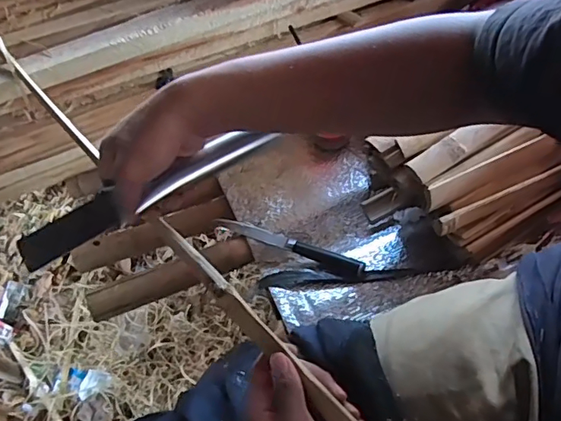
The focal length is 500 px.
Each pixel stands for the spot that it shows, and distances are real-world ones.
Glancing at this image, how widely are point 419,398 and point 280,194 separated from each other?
39.3 cm

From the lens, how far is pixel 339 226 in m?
0.72

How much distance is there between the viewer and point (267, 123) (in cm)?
42.6

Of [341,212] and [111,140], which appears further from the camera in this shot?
[341,212]

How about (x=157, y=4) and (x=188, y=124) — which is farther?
(x=157, y=4)

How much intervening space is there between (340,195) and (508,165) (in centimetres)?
23.5

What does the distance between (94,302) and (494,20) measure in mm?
564

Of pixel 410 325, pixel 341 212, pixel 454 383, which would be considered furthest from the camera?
pixel 341 212

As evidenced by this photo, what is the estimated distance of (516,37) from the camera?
328 mm

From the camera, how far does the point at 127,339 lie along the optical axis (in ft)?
3.67

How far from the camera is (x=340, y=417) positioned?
1.268 feet

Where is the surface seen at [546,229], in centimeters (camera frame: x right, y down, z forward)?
(34.7, 2.4, 65.5)

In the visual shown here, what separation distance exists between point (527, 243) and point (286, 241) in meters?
0.32

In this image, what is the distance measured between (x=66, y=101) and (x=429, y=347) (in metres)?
0.60

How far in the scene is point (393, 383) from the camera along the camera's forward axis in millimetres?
419

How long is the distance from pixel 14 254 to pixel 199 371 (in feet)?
2.08

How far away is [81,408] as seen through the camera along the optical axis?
107.7 centimetres

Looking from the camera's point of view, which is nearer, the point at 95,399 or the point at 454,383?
the point at 454,383

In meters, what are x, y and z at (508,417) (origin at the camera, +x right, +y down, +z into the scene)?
(0.168, 0.153, 0.371)

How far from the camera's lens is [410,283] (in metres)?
0.64

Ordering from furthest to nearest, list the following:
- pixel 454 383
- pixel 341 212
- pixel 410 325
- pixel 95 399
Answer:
pixel 95 399, pixel 341 212, pixel 410 325, pixel 454 383

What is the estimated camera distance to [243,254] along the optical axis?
2.322 feet

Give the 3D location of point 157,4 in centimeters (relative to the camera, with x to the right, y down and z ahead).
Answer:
(-17.8, -29.9, 72.9)
